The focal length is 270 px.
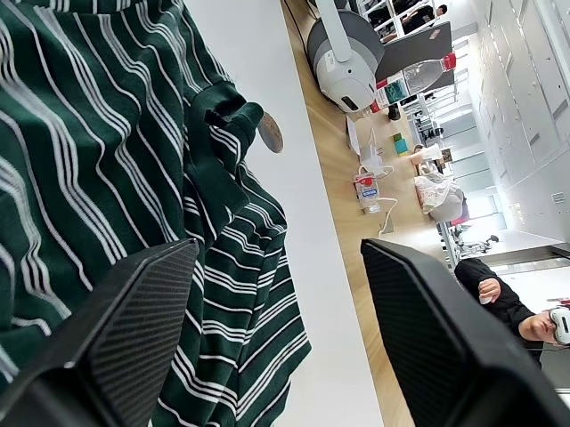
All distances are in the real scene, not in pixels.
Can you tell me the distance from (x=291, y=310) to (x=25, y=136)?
21.1cm

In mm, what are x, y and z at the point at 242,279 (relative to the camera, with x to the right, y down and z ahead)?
(-31, 38, 206)

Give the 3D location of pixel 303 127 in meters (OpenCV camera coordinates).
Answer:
(0.029, -0.145, 0.385)

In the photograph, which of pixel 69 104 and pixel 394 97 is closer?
pixel 69 104

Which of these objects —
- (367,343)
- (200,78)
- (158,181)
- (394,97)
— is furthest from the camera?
(394,97)

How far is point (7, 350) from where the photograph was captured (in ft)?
0.323

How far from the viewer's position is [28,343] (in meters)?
0.104

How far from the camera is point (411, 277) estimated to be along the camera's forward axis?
0.066 metres

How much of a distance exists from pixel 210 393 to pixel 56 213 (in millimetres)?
124

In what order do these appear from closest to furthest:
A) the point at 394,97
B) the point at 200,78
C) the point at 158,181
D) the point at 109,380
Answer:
1. the point at 109,380
2. the point at 158,181
3. the point at 200,78
4. the point at 394,97

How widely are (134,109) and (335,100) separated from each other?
41.4 cm

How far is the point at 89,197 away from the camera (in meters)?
0.133

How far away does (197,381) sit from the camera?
0.155 meters

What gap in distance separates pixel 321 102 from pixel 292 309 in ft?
1.240

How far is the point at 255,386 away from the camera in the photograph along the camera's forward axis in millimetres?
190

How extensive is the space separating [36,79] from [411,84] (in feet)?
2.393

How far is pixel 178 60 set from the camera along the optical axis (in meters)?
0.194

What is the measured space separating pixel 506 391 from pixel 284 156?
11.81 inches

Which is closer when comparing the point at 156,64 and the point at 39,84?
the point at 39,84

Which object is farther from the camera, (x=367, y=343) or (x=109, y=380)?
(x=367, y=343)

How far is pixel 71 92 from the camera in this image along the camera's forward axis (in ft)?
0.452

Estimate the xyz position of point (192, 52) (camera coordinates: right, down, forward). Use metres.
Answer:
(-0.075, -0.147, 0.225)

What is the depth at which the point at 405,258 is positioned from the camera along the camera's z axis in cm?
7.2
